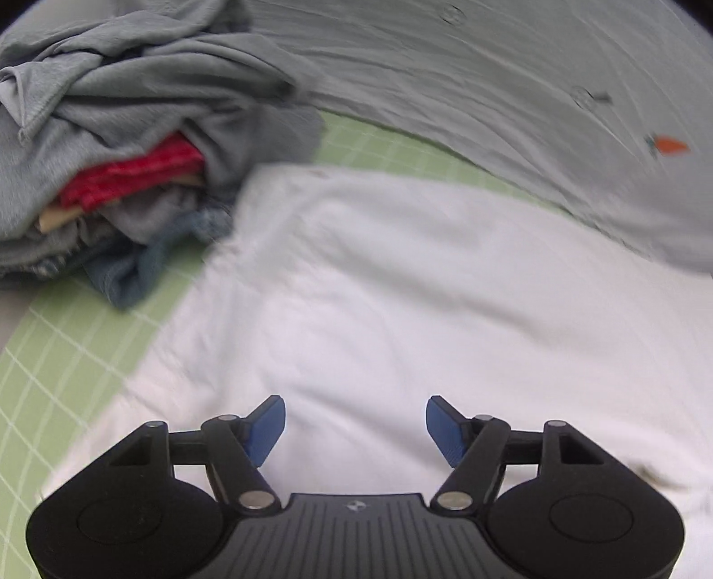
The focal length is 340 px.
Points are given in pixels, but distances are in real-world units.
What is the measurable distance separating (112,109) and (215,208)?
0.12 m

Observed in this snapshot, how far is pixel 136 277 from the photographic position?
22.6cm

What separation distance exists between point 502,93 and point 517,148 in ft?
0.26

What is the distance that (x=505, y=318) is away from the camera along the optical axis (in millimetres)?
260

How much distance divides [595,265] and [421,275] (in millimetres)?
246

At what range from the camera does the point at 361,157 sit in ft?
1.20

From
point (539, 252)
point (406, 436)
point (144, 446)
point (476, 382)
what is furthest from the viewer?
point (539, 252)

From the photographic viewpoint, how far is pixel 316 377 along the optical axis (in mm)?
200

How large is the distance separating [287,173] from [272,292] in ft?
0.32

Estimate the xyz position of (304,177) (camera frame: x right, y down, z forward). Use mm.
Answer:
(-38, -84, 240)

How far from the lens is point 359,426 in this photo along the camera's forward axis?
7.64 inches

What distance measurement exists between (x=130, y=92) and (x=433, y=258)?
0.875ft

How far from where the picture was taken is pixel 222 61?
0.18 m

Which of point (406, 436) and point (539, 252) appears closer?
point (406, 436)

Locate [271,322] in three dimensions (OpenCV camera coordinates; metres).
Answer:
(-0.053, 0.020, 0.206)

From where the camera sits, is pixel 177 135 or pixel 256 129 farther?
pixel 256 129

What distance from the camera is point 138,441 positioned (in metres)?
0.07

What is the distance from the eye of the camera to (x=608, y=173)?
345mm

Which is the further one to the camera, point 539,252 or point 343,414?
point 539,252

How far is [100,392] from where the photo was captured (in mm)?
177

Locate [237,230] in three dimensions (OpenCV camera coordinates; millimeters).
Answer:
(-85, -44, 229)

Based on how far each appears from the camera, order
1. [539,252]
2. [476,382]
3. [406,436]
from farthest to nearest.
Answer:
[539,252]
[476,382]
[406,436]

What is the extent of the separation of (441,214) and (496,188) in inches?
6.27
